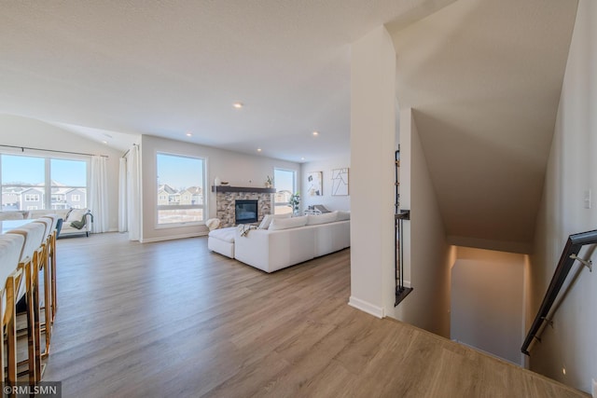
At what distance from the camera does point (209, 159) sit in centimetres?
612

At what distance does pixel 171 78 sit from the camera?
2621 millimetres

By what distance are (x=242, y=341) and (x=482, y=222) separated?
4.48m

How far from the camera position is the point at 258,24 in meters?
1.78

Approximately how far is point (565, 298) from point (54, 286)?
170 inches

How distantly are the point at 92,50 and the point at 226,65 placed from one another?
1241mm

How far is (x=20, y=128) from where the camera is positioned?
17.7ft

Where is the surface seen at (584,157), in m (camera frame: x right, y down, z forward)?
(1.91, -0.28, 1.44)

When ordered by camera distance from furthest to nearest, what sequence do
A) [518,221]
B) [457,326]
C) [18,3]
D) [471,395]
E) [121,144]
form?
[121,144]
[457,326]
[518,221]
[18,3]
[471,395]

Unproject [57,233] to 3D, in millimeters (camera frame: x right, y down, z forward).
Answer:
(-2830, 405, 2531)

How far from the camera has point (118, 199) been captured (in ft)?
22.4

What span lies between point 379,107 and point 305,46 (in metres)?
0.94

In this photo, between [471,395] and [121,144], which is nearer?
[471,395]

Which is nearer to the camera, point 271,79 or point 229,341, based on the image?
point 229,341

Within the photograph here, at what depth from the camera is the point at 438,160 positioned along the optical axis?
10.4 feet

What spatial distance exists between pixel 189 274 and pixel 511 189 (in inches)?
189

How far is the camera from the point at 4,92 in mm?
2885

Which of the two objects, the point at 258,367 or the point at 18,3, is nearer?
the point at 258,367

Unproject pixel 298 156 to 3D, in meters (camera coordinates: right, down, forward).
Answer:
(-0.02, -1.47, 7.38)

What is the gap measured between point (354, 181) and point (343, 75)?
4.58ft

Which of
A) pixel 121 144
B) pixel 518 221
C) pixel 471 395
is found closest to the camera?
pixel 471 395

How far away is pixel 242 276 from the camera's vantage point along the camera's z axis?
2.89 metres

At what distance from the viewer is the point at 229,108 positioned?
350 cm
